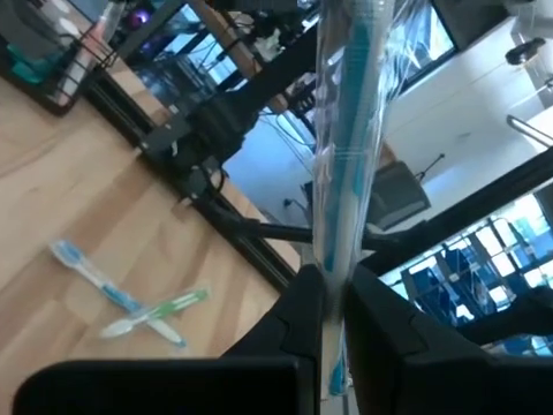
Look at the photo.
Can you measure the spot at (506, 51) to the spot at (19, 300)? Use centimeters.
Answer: 490.2 centimetres or so.
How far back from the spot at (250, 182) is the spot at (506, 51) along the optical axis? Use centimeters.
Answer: By about 69.9 centimetres.
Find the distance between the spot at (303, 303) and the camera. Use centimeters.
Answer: The depth is 7.8 centimetres.
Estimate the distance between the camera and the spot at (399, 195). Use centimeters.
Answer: Its depth is about 289.8 centimetres.
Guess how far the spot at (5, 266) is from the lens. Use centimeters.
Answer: Roughly 33.8 centimetres.
